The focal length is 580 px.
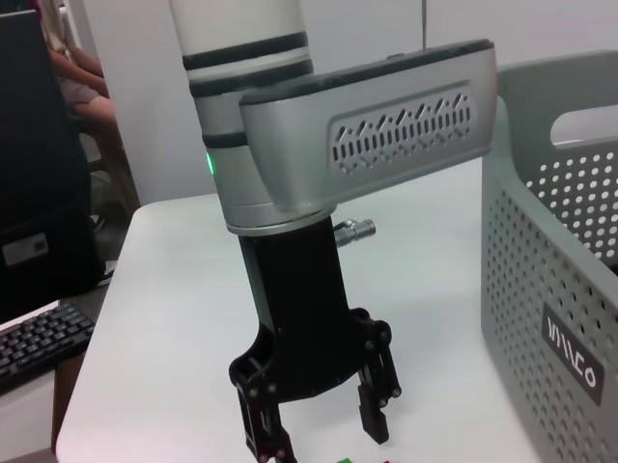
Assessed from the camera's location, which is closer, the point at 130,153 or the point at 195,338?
the point at 195,338

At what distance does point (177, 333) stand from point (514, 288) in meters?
0.274

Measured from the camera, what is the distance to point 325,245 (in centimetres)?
27.0

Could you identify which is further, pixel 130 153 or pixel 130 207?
pixel 130 207

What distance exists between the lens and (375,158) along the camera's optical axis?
24.7 centimetres

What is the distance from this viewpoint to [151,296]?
53.8 centimetres

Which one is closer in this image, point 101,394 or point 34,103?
point 101,394

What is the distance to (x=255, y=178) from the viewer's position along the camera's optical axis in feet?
0.810

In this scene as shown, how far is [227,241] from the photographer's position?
61.3 cm

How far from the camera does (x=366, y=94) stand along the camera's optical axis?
9.22 inches

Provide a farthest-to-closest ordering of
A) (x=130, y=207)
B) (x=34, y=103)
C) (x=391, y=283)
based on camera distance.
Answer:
(x=130, y=207)
(x=34, y=103)
(x=391, y=283)

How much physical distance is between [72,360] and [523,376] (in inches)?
24.90

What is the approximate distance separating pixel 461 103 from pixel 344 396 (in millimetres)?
226

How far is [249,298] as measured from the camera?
517 mm

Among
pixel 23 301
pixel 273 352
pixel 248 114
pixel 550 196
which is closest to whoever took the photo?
pixel 248 114

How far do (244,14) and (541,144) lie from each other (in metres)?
0.261

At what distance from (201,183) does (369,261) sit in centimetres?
31.8

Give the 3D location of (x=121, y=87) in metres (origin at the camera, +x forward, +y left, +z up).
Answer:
(0.712, 0.234, 0.178)

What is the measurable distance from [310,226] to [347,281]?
0.876 ft

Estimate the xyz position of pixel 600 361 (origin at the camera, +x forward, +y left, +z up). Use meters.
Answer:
(0.254, -0.123, -0.055)

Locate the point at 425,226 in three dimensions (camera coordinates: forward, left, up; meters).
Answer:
(0.595, -0.113, 0.009)

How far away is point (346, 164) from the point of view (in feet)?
0.786

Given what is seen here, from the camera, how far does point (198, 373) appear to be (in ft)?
1.439
